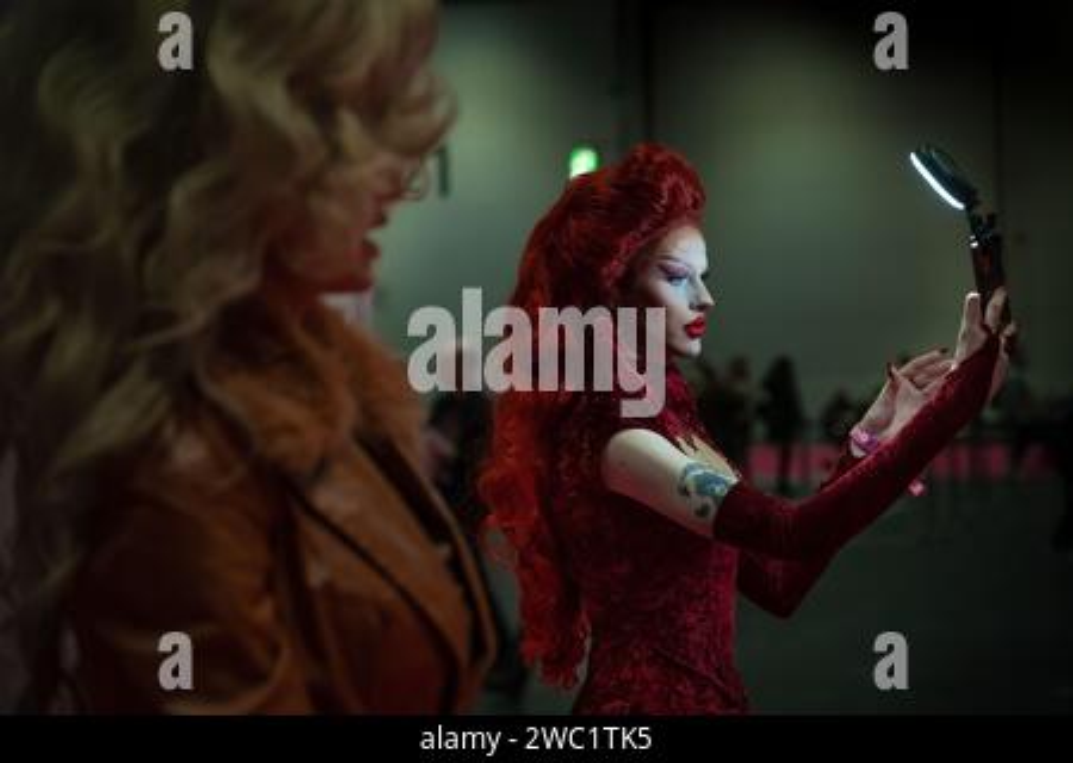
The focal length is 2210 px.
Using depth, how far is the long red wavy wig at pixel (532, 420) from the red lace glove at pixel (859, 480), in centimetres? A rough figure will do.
53 cm
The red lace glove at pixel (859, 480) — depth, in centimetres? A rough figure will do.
319 cm
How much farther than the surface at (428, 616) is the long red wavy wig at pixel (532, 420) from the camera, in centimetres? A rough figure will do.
65 cm
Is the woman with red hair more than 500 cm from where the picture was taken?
no
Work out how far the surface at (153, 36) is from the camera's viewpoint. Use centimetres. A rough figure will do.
276 cm
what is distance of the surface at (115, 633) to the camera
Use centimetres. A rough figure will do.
272 cm
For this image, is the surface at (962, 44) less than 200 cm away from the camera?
no
